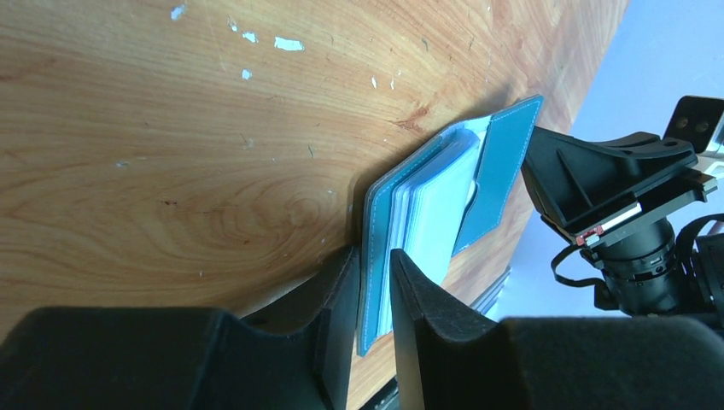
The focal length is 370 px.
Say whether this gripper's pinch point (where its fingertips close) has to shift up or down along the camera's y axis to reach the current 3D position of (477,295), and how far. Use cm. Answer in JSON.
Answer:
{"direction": "down", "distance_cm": 9.9}

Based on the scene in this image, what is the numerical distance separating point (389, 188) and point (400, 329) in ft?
0.19

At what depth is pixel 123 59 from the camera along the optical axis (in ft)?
0.20

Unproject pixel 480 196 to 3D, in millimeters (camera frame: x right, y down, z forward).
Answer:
(71, -8, 235)

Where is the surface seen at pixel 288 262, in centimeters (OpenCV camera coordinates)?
(-2.7, 1.8, 12.2)

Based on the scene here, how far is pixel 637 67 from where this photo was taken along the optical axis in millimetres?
570

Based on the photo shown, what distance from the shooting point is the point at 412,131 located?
15.4cm

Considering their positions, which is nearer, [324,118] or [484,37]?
[324,118]

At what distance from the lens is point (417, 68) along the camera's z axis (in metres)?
0.14

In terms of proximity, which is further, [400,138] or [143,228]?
[400,138]

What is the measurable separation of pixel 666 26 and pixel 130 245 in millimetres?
741

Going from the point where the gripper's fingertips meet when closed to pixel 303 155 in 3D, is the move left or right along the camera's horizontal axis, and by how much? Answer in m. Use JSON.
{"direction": "left", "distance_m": 0.018}

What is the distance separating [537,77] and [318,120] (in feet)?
0.77

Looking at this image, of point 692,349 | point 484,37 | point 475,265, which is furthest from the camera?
point 475,265

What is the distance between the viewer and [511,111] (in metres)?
0.20

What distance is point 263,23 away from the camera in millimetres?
79

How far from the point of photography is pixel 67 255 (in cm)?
6.7

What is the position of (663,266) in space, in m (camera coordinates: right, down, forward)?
(0.228, 0.044, 0.281)

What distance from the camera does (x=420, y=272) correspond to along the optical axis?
0.11 m

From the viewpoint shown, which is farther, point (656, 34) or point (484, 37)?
point (656, 34)

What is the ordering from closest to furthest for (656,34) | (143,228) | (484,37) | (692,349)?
(692,349) → (143,228) → (484,37) → (656,34)

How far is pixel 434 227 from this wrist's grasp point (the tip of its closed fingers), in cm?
4.2

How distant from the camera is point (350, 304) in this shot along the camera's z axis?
142mm

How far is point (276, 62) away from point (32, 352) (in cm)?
7.1

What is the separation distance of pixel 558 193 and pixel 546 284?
0.48 metres

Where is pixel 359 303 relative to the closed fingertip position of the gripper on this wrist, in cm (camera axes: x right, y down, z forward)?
(-0.4, 2.6, 2.5)

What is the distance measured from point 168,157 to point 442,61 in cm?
11.4
